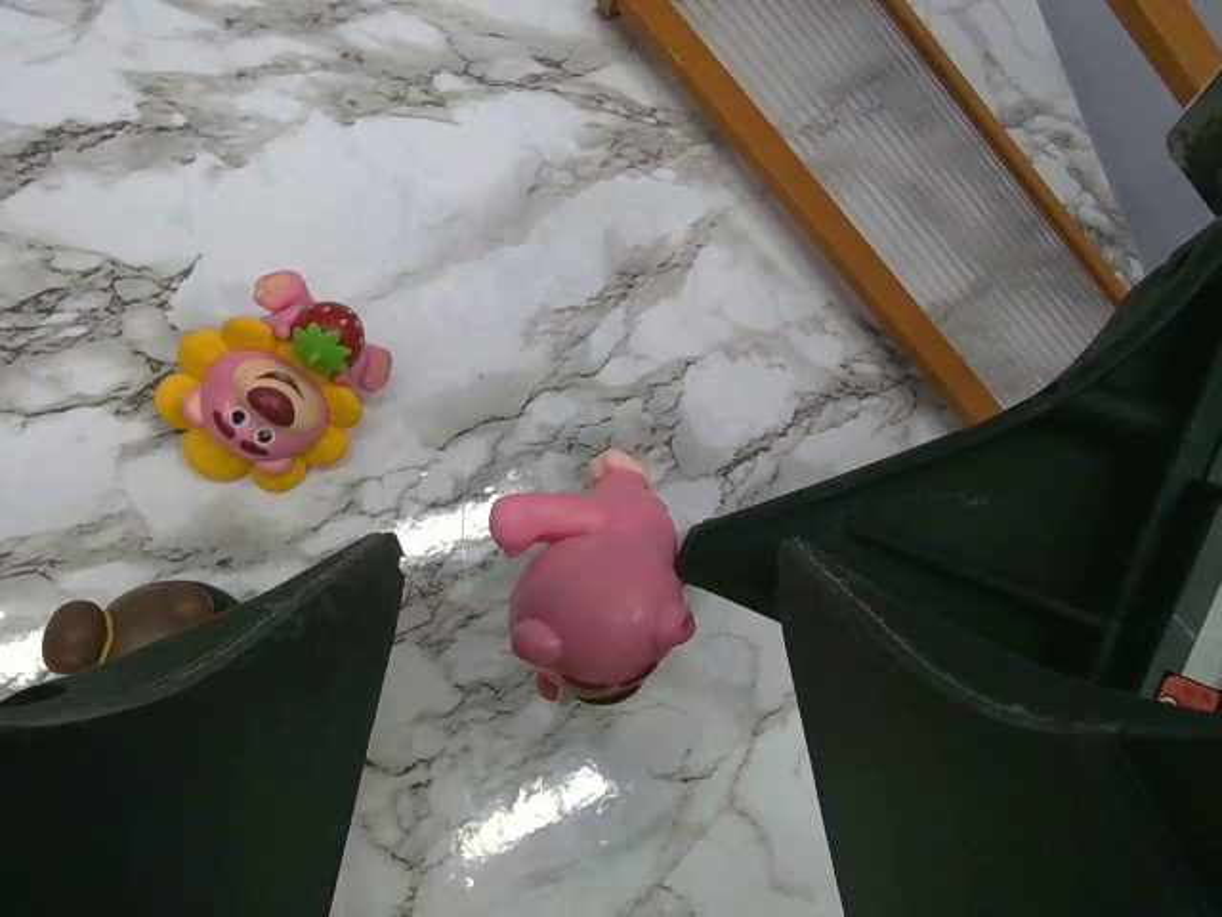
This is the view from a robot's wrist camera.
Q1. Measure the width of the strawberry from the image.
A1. 2.0 cm

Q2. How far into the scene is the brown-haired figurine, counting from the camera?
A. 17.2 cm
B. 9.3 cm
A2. A

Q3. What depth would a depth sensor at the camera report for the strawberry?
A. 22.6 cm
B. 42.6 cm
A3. A

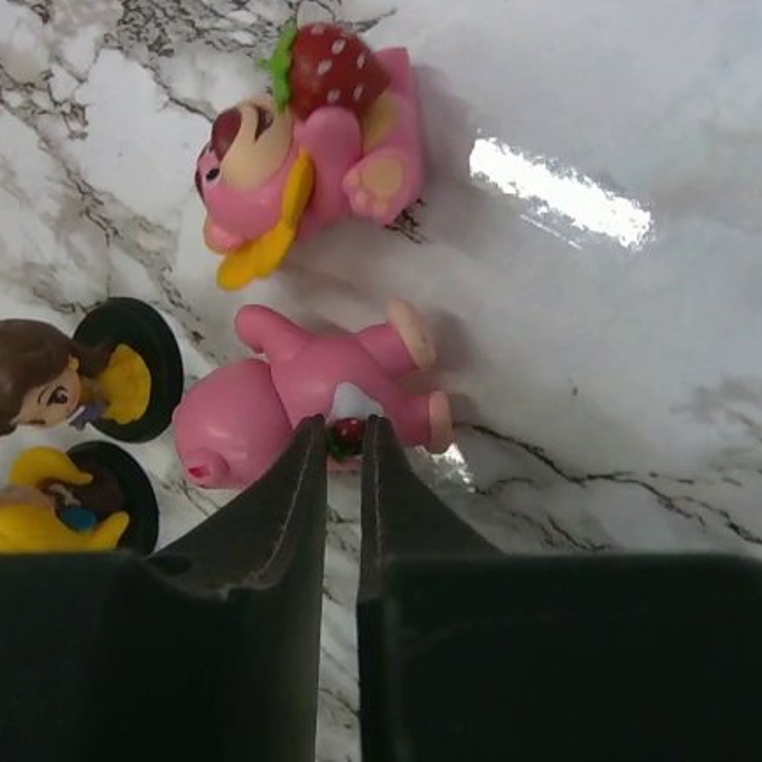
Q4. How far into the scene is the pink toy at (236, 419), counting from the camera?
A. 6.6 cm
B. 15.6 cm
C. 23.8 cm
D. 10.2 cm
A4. B

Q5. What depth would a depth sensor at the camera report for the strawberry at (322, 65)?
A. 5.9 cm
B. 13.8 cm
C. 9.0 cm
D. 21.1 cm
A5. B

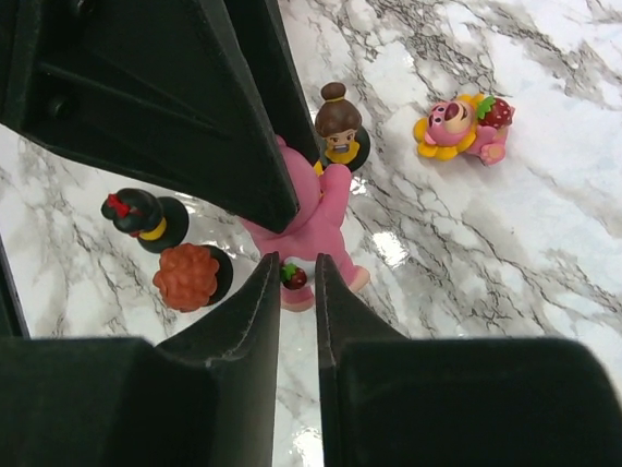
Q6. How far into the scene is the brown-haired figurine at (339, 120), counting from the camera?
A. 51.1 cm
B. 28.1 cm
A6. B

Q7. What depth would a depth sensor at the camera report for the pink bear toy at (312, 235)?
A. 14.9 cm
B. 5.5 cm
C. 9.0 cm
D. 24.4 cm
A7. A

